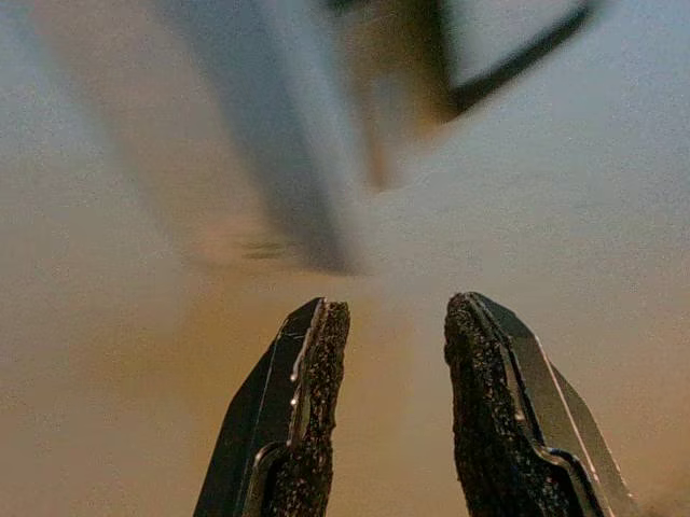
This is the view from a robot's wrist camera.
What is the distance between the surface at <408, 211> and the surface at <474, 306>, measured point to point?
around 0.04m

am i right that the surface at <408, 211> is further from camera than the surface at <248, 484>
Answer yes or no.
yes

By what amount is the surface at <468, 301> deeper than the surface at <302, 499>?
around 0.03m

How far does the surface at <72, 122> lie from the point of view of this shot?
around 0.09m

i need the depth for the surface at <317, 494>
around 0.08m

